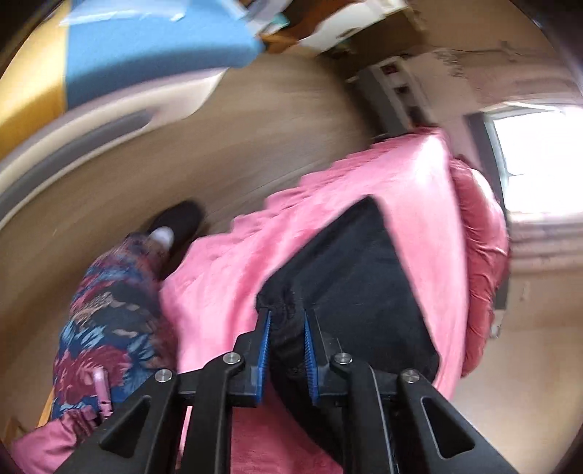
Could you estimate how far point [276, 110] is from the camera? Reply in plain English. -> 761mm from the camera.
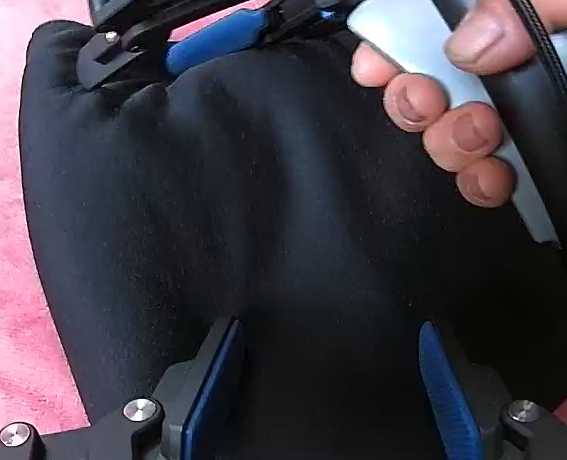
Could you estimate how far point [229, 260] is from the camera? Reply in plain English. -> 137mm from the camera.
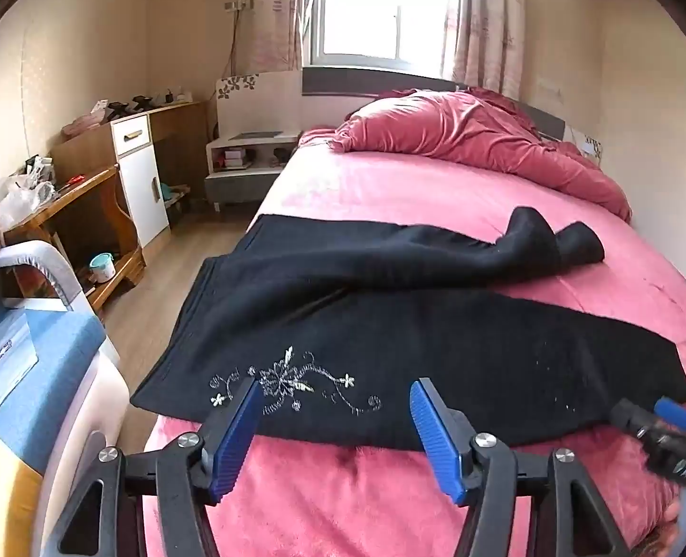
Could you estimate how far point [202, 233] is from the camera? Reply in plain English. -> 1473mm from the camera.
